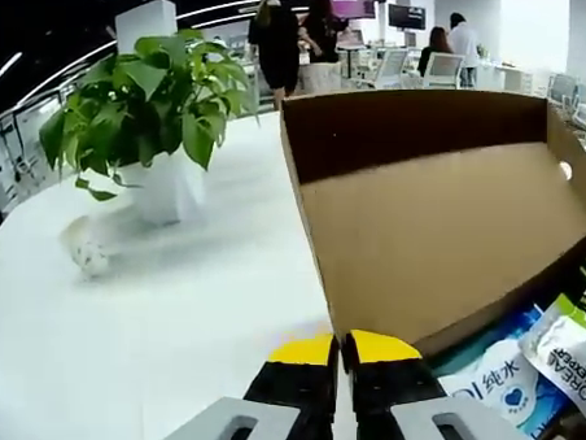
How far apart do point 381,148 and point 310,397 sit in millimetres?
188

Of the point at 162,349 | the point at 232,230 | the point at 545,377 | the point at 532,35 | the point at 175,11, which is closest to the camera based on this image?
the point at 545,377

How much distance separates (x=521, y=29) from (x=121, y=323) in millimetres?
6232

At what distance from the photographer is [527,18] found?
8.415 feet

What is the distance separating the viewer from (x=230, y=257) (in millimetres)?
359

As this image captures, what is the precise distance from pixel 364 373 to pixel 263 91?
3038 mm

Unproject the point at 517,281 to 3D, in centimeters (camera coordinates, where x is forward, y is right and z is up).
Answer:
(14.5, 15.9, -4.7)

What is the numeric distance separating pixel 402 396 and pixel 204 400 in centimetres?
22.2

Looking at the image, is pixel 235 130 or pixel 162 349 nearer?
pixel 162 349

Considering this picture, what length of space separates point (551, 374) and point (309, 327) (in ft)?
0.727

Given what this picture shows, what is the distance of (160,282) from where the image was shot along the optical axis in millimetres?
339

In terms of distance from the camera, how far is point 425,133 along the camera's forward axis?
0.204m

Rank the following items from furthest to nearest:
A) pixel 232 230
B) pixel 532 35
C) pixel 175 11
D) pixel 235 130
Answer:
1. pixel 175 11
2. pixel 532 35
3. pixel 235 130
4. pixel 232 230

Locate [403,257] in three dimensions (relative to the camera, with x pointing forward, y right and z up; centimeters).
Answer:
(16.6, 7.1, -2.5)

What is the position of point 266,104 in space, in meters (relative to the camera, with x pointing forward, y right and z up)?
(2.805, -0.326, 1.243)

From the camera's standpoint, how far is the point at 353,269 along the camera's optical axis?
0.165 meters

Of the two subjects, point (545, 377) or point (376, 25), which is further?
point (376, 25)

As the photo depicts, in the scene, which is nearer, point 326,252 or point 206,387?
point 326,252

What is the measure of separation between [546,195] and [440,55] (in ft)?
9.577

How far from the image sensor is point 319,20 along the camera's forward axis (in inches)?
83.70

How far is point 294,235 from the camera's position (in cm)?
37.5

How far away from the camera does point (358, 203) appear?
187mm

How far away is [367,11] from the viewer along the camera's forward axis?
2.553m
